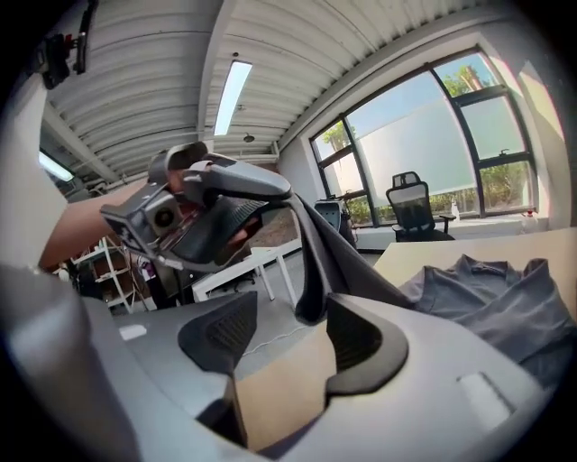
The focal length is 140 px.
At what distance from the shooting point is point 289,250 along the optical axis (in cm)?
349.2

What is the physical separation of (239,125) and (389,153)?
2580 millimetres

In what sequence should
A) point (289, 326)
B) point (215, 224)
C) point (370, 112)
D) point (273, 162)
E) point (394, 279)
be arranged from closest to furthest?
1. point (215, 224)
2. point (394, 279)
3. point (289, 326)
4. point (370, 112)
5. point (273, 162)

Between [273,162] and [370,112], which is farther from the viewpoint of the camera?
[273,162]

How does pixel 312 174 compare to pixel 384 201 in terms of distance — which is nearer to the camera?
pixel 384 201

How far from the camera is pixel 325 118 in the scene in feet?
6.828

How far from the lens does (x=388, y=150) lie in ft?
5.527

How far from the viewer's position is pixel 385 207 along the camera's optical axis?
6.582ft

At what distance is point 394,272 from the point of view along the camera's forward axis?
1.241ft

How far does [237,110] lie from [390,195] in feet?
8.162

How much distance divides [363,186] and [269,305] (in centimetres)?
235.7

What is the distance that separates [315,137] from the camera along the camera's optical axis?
2.660 meters

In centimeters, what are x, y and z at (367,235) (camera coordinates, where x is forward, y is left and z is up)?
(208.2, -125.0, -15.8)

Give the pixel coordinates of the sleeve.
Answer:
(318,258)

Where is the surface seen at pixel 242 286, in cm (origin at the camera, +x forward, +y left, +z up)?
(230.1, 89.9, -110.5)

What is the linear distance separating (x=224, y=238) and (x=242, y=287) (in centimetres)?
256.7

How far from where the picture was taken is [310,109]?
6.677 ft

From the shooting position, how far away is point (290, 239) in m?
3.557
